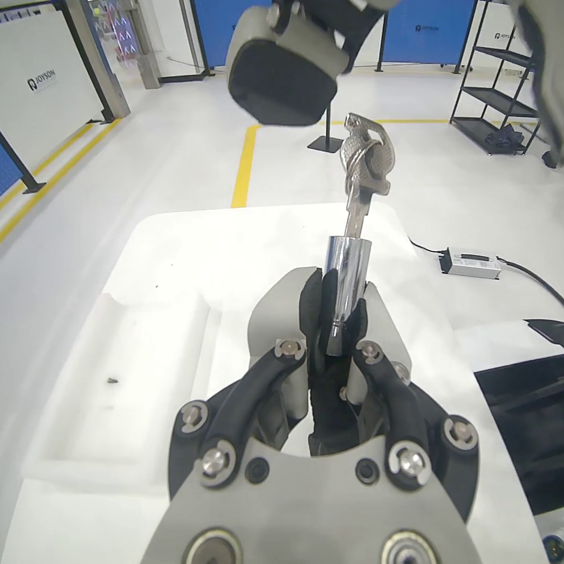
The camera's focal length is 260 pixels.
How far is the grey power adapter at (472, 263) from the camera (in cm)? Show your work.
Physical size: about 29.3 cm
Edges: (439, 260), (500, 267)
Apparent size = sqrt((500 - 439)^2 + (267 - 260)^2) = 61 px
Depth = focal length * physical size / apparent size = 260 * 29.3 / 61 = 124.9 cm
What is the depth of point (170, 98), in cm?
335.0
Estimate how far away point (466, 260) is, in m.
1.297
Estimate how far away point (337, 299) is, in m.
0.107
